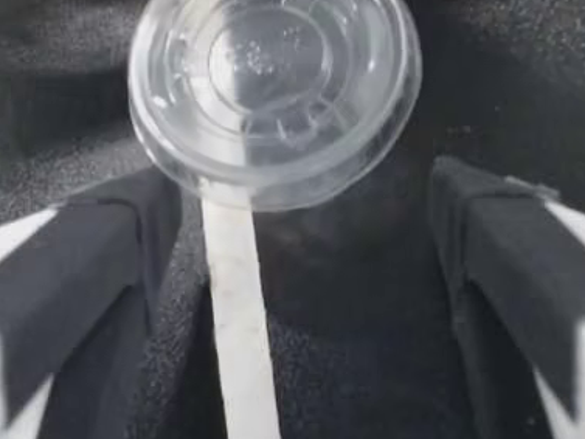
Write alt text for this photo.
A clear plastic lid-like item rests over a white strip on a dark surface, with open gripper fingers on either side.
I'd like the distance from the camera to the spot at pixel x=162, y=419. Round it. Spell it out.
sixteen centimetres
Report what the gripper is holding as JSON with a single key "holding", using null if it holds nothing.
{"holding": null}
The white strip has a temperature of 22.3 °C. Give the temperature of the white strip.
The white strip's temperature is 22.3 °C.
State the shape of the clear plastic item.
The clear plastic item is round.
